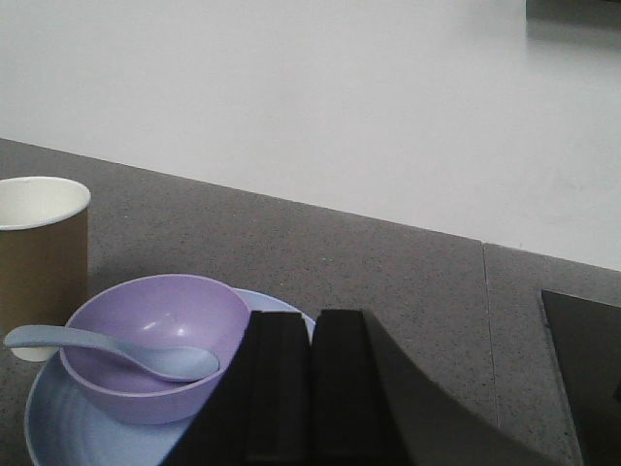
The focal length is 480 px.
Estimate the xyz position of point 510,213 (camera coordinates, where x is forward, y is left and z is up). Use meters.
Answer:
(0.631, -0.255, 0.007)

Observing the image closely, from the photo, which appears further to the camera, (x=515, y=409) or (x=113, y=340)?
(x=515, y=409)

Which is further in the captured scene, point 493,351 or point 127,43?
point 127,43

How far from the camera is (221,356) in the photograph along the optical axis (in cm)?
38.3

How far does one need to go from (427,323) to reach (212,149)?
40.9 centimetres

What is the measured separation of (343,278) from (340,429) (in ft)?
1.51

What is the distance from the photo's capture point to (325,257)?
1.879ft

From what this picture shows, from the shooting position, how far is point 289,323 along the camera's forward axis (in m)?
0.11

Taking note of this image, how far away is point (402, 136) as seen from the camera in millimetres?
630

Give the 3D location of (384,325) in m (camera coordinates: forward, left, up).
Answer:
(0.469, -0.068, -0.104)

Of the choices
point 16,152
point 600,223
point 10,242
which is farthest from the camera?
point 16,152

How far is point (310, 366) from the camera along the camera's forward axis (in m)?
0.09

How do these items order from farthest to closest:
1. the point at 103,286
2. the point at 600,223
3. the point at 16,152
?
the point at 16,152
the point at 600,223
the point at 103,286

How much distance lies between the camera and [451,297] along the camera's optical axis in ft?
1.72

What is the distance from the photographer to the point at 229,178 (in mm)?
727

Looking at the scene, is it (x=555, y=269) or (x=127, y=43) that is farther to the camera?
(x=127, y=43)

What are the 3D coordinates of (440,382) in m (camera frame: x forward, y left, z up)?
(0.410, -0.106, -0.139)

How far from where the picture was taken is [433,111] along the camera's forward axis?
1.996 feet

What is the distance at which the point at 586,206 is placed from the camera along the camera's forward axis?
1.982 feet

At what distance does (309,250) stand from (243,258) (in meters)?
0.08

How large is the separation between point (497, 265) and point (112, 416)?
1.520 ft

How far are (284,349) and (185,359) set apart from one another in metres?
0.31

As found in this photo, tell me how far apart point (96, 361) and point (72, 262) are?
77mm
